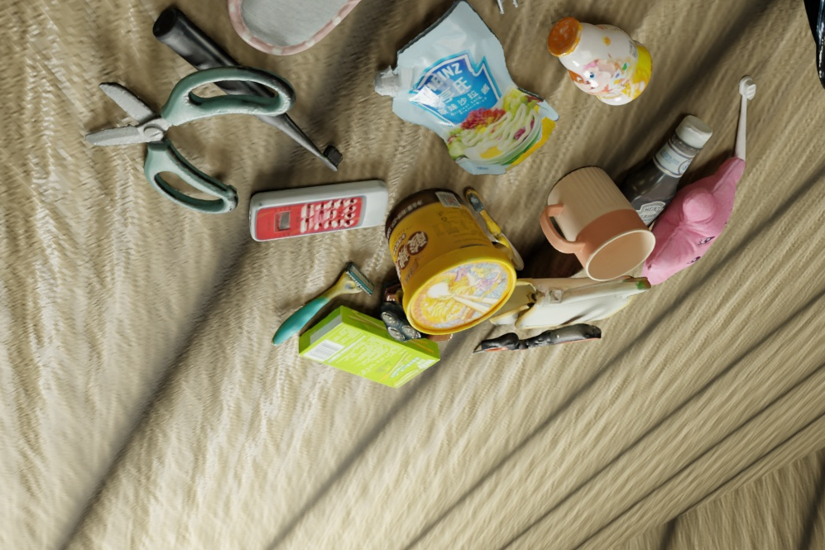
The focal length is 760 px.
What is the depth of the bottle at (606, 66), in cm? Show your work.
Opposite edges: (549, 31), (647, 85)
Real size across the view: about 10.2 cm
Size in the image = sqrt((647 - 549)^2 + (85 - 31)^2) = 112 px
Depth = focal length * real size / size in the image = 760 * 10.2 / 112 = 69.2 cm
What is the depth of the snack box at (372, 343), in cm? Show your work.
Opposite edges: (311, 327), (428, 367)
Real size across the view: about 15.0 cm
Size in the image = sqrt((428 - 311)^2 + (367 - 327)^2) = 124 px
Depth = focal length * real size / size in the image = 760 * 15.0 / 124 = 91.9 cm
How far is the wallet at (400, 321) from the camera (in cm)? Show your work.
Opposite edges: (386, 286), (442, 342)
Real size across the view: about 9.7 cm
Size in the image = sqrt((442 - 386)^2 + (342 - 286)^2) = 79 px
Depth = focal length * real size / size in the image = 760 * 9.7 / 79 = 93.3 cm
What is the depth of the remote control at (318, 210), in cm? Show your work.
Opposite edges: (249, 217), (387, 201)
Real size across the view: about 13.6 cm
Size in the image = sqrt((387 - 249)^2 + (217 - 201)^2) = 139 px
Depth = focal length * real size / size in the image = 760 * 13.6 / 139 = 74.4 cm
